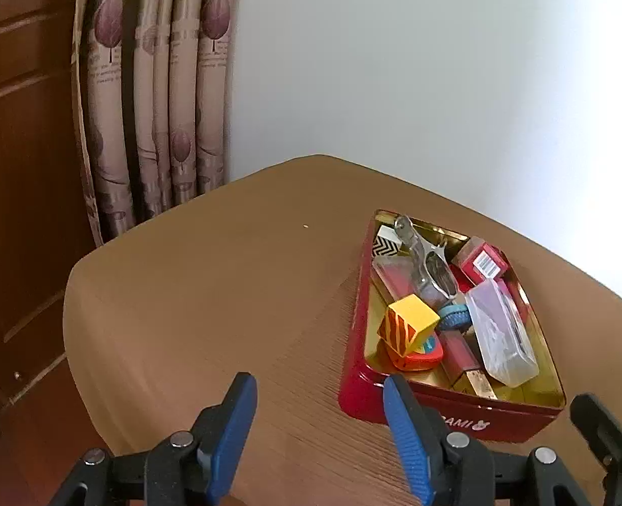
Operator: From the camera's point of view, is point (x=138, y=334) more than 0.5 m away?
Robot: No
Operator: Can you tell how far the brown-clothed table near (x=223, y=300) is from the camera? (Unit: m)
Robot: Roughly 0.292 m from the viewpoint.
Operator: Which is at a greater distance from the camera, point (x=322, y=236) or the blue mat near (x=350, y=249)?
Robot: I don't see a blue mat.
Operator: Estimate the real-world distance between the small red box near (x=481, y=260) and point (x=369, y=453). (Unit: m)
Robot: Somewhere around 0.240 m.
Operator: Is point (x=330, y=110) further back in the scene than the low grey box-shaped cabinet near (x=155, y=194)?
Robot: This photo doesn't show any low grey box-shaped cabinet.
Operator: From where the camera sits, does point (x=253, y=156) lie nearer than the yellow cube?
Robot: No
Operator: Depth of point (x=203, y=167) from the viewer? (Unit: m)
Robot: Its depth is about 0.869 m.
